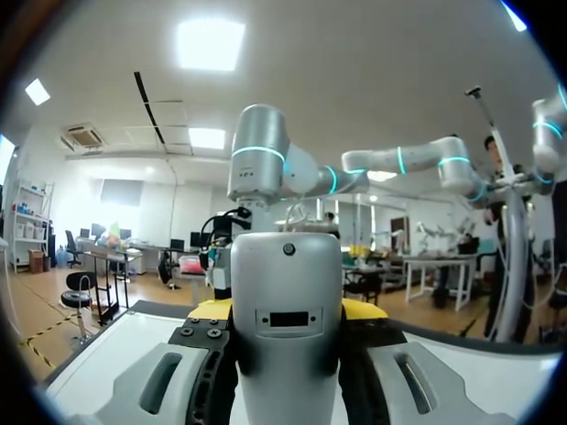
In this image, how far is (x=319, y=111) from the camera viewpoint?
7.456ft

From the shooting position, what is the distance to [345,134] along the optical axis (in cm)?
273.2

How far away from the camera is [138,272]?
12.172 feet

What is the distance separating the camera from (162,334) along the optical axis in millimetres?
264

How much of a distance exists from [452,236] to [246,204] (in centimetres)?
383.9

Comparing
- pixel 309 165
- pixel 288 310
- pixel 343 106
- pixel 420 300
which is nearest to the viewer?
pixel 288 310

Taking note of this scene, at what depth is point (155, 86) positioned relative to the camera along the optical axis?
1549 millimetres

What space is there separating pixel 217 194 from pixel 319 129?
295.7cm

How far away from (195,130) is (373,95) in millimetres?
2557

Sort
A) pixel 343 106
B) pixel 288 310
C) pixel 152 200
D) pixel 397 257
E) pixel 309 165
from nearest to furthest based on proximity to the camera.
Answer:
1. pixel 288 310
2. pixel 309 165
3. pixel 343 106
4. pixel 397 257
5. pixel 152 200

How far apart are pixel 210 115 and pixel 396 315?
3762 millimetres

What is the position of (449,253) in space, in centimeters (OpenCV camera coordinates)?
(297.6, 71.2, 248.9)

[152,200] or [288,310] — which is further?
[152,200]

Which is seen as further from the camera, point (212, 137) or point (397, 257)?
point (397, 257)

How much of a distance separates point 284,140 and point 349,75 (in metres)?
1.925

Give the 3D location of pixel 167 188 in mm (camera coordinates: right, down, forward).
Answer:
(-2881, -617, 4169)

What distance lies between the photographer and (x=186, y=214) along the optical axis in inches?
165.67

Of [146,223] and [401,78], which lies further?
[146,223]

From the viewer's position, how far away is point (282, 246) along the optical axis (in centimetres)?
7.4

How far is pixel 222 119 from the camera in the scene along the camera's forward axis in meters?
2.466

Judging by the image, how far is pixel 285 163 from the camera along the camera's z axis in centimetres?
37.2

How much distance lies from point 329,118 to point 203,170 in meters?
2.889

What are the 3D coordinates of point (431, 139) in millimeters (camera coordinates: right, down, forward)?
(2420, -1232, 2339)
